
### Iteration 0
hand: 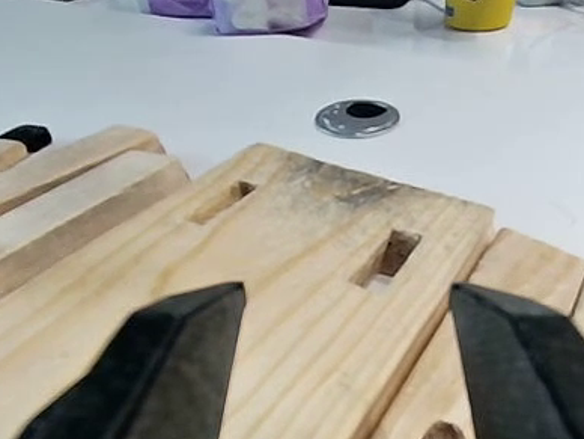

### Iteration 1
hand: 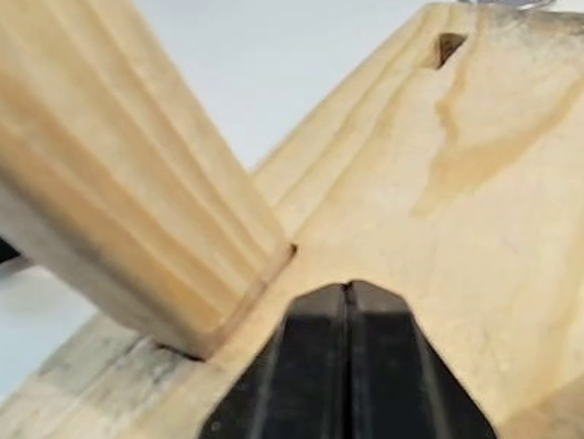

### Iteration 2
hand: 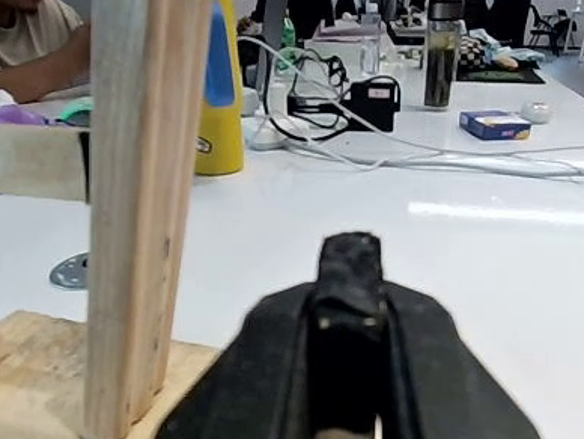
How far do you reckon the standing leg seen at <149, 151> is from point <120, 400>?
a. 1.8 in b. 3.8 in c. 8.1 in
b
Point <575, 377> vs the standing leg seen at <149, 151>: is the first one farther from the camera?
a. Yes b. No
a
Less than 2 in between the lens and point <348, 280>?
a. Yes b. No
b
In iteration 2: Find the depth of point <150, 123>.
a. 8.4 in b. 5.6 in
b
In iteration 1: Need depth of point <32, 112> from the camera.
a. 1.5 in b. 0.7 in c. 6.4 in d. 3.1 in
d
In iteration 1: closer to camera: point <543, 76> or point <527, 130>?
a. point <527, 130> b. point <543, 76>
a
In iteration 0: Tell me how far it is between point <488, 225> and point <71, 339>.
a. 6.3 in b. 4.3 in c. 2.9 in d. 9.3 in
a
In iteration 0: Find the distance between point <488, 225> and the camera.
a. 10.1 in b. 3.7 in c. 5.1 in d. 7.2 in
d
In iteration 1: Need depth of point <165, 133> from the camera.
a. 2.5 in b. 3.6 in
b
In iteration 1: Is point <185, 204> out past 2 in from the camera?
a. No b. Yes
b
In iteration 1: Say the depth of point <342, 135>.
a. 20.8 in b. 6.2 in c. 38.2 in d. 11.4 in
b
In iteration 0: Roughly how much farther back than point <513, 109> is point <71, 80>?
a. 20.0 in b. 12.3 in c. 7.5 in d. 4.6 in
d
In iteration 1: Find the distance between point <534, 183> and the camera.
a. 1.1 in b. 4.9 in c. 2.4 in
b
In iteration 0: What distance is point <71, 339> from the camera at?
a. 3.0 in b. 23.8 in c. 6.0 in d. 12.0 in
c
